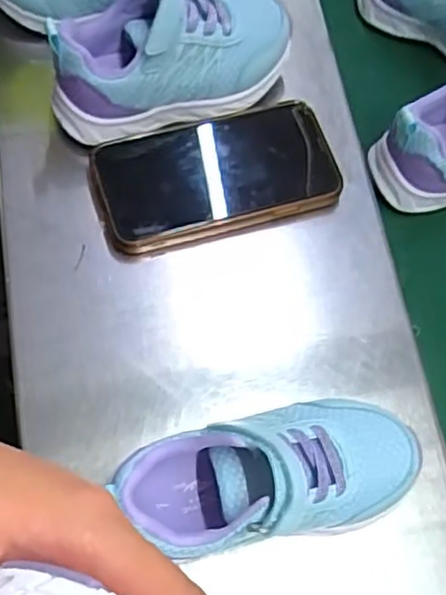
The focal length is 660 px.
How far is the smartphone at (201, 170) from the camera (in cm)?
42.3
